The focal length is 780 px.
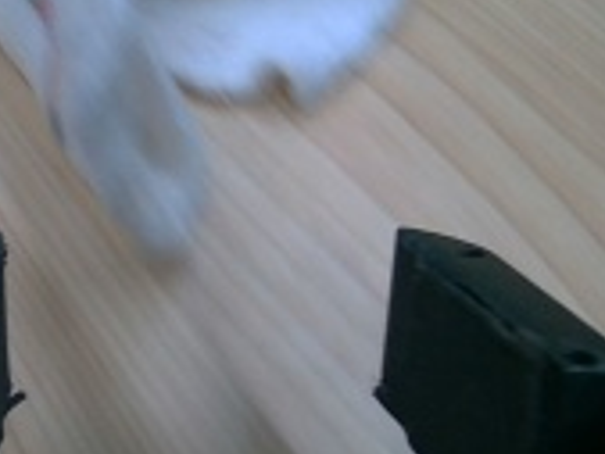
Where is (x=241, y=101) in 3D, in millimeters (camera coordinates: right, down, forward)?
(-13, -25, 156)

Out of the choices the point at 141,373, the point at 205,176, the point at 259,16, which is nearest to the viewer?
the point at 141,373

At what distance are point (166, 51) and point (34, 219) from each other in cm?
4.7

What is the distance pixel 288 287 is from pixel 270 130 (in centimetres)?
3.3

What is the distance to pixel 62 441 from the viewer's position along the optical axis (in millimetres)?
117

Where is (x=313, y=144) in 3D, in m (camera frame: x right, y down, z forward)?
(0.001, -0.016, 0.155)

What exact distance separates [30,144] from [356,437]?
7.7 centimetres

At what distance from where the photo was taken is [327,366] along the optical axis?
0.442 ft

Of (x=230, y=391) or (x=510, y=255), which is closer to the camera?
(x=230, y=391)

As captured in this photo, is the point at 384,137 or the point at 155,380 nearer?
the point at 155,380

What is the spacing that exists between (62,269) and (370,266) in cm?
5.5

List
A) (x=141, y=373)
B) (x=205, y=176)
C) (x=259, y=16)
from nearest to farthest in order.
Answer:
(x=141, y=373), (x=205, y=176), (x=259, y=16)

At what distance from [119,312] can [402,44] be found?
0.086 m

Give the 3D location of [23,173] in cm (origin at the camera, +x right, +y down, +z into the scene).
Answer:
(-5.1, -1.0, 13.6)

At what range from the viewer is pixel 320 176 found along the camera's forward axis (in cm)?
15.2

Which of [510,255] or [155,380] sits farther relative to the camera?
[510,255]

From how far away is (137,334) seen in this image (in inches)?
5.04

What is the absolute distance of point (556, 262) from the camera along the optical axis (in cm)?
15.7

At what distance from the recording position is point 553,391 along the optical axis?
0.241 ft

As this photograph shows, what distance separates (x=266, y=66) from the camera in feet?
0.529

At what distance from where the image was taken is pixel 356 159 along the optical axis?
6.15 inches

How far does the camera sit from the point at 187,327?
13.1 centimetres
